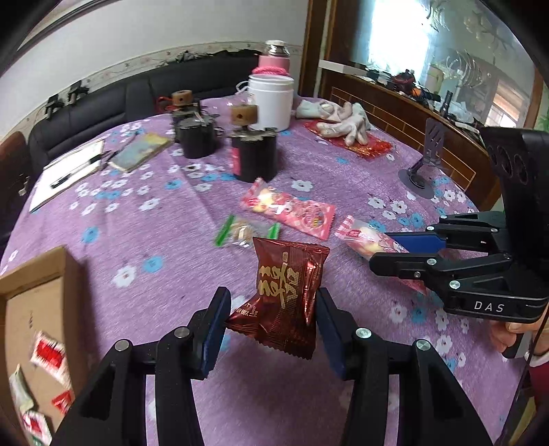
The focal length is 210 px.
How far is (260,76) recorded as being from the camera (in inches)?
12.26

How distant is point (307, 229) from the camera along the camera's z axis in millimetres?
210

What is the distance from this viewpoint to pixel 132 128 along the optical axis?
1.195 feet

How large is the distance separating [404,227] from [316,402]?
224 mm

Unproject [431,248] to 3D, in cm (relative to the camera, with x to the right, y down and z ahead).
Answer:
(13.3, 1.0, 13.8)

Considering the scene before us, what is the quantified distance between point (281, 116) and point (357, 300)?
33.4cm

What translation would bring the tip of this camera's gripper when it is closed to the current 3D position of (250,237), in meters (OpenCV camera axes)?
(-0.019, -0.034, 0.061)

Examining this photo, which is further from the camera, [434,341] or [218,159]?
[218,159]

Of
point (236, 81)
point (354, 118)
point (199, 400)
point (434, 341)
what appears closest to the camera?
point (199, 400)

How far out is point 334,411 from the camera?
0.110m

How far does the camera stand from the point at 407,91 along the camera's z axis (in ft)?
2.273

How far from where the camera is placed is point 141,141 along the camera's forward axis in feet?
1.049

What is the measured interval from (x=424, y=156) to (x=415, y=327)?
0.268m

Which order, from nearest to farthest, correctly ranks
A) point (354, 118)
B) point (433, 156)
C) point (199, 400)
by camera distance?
point (199, 400) → point (433, 156) → point (354, 118)

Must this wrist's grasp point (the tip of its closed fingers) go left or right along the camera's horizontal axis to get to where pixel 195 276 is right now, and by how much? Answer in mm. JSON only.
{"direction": "left", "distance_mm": 66}

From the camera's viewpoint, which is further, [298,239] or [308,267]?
[298,239]

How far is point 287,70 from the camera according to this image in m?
0.360

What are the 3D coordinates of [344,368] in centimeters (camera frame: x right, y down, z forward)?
(2.7, 4.9, 6.4)

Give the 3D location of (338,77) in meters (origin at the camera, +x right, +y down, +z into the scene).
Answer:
(0.407, -0.961, 0.954)

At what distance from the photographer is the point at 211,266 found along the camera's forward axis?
0.181 m

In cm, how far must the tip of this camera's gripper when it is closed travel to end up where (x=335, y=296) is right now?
7.2

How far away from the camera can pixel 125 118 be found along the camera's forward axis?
2.838 ft

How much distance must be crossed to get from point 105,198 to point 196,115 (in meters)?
0.181

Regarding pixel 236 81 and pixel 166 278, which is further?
pixel 236 81

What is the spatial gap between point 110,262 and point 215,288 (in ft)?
0.390

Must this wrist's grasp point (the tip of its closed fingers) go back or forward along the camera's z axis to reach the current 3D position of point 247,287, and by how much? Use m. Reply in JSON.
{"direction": "forward", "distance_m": 0.042}

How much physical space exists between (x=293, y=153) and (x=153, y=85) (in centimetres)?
120.7
